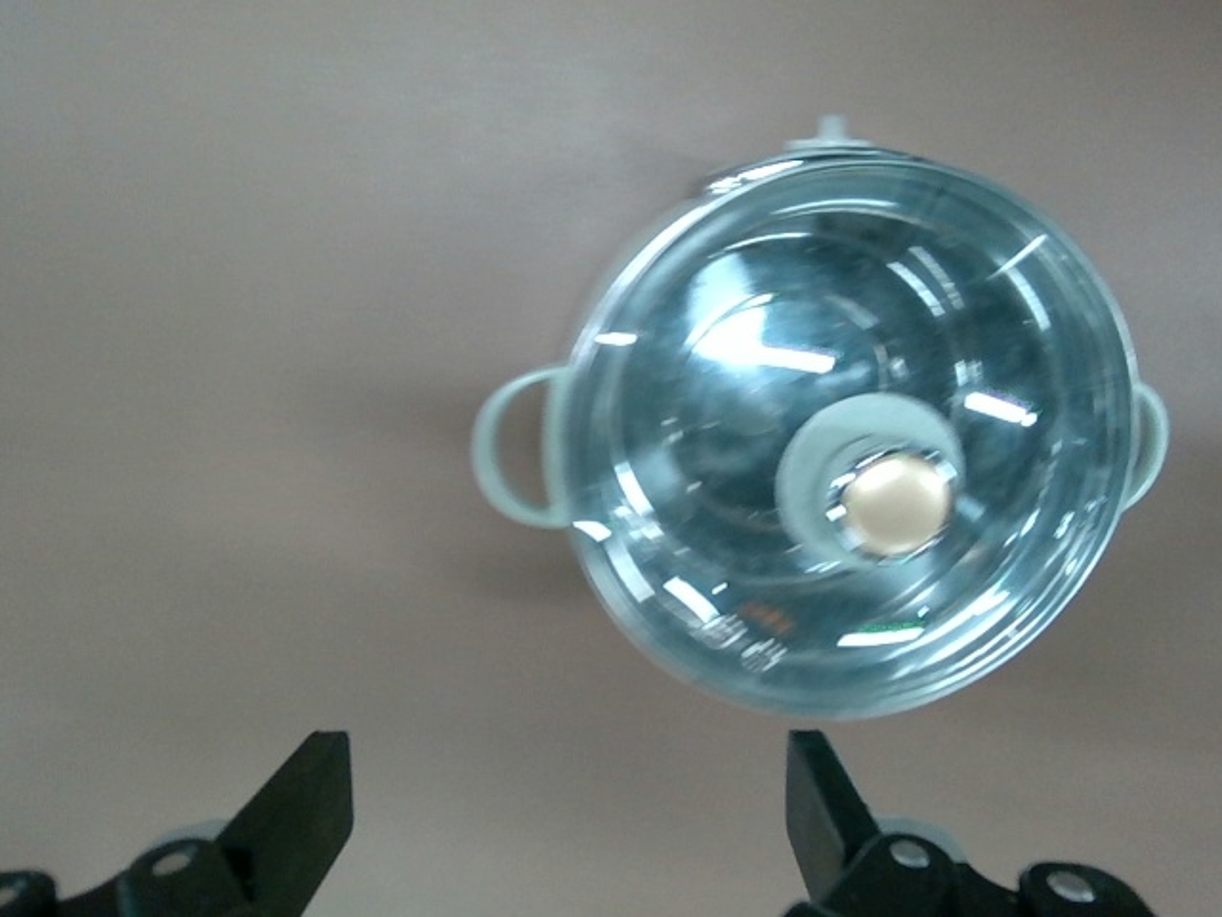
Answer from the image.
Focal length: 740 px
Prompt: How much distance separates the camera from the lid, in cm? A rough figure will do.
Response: About 26 cm from the camera.

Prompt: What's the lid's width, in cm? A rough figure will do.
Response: 25 cm

